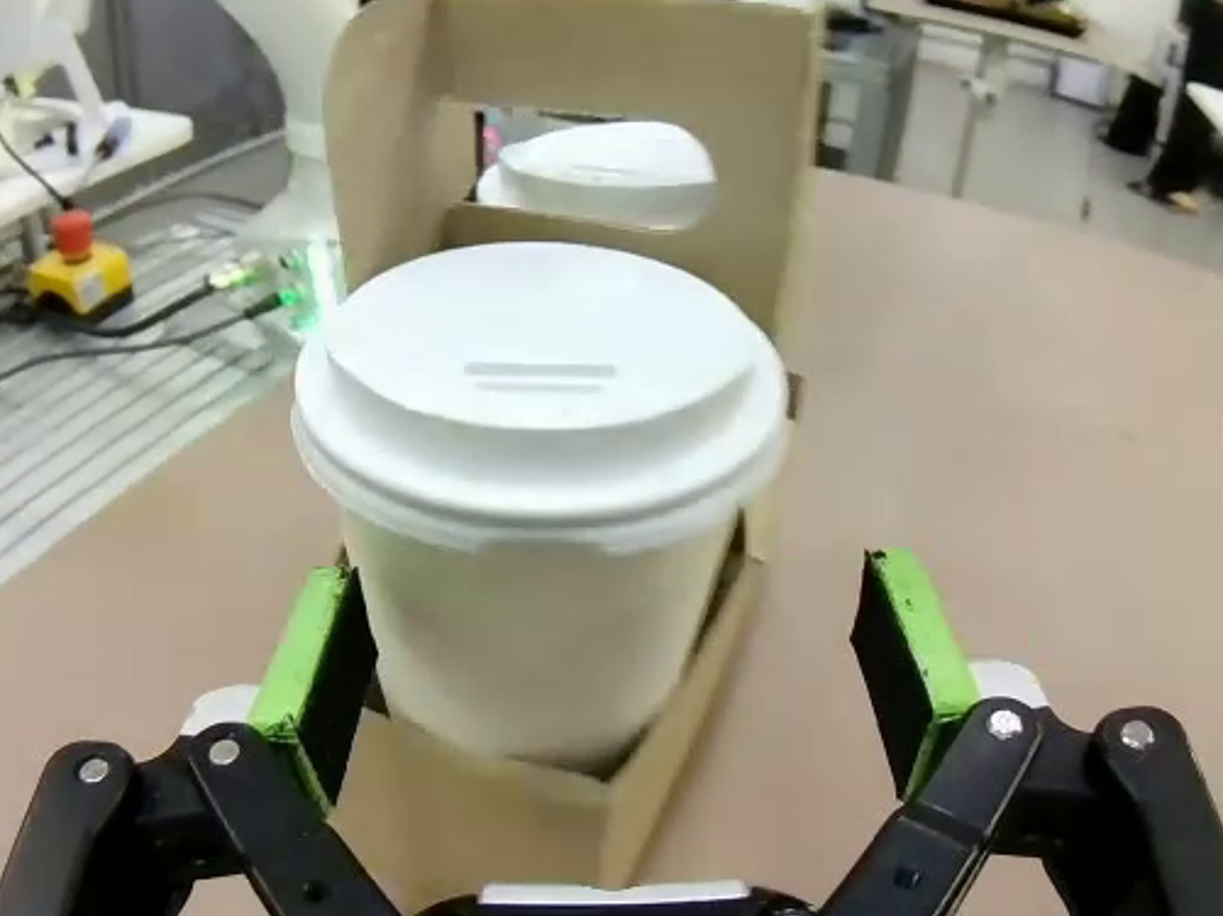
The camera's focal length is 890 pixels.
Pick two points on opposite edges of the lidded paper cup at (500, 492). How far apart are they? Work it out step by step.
True size ≈ 10.5 cm
Edges: (401, 709), (612, 249)
Size in the image = √((612 − 401)² + (709 − 249)²) = 506 px
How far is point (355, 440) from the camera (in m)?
0.136
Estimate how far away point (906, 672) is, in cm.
11.0
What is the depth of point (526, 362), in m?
0.144
